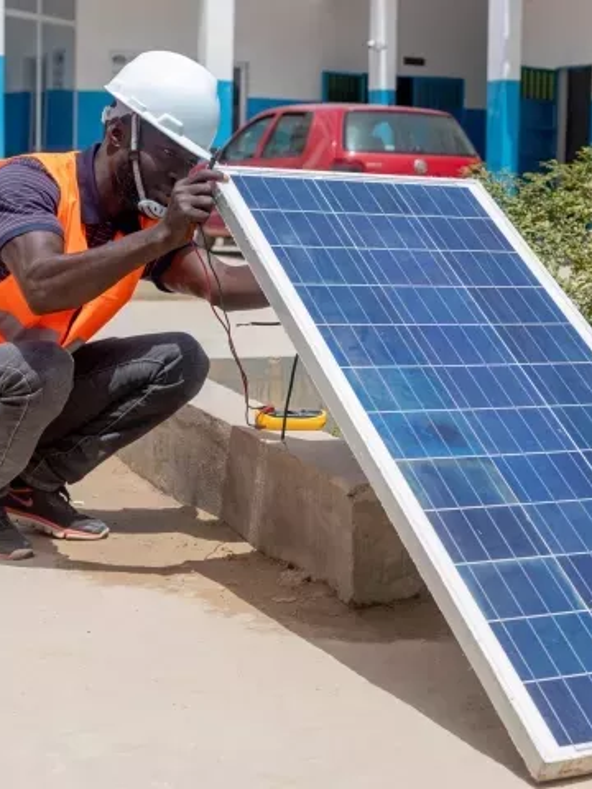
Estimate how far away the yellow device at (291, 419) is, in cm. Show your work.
Endpoints: (253, 417), (327, 422)
Real size ≈ 22.9 cm
Apparent size = √((327 − 253)² + (422 − 417)²) = 74 px
Focal length ≈ 1550 px
Distance from the camera = focal length × real size / apparent size = 1550 × 22.9 / 74 = 479.7 cm
